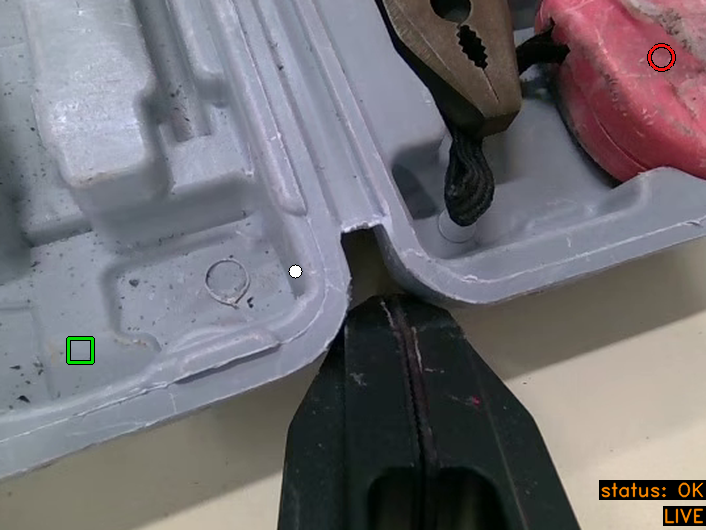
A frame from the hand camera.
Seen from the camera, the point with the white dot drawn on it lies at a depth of 8.4cm.
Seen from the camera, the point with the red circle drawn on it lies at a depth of 10.3cm.
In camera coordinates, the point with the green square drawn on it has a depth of 8.9cm.
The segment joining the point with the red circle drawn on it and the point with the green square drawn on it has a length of 12.3cm.
